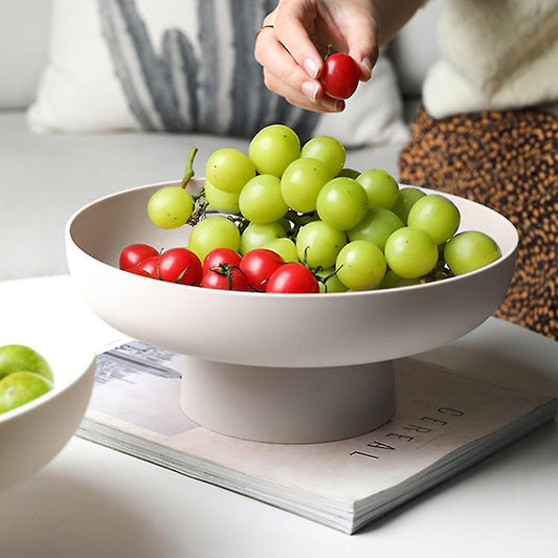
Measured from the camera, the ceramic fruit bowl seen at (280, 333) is 73.4 cm away.
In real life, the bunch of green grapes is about 19.8 cm long.
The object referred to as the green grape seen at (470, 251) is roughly 3.2 cm long.
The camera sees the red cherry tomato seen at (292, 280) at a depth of 76.1 cm.
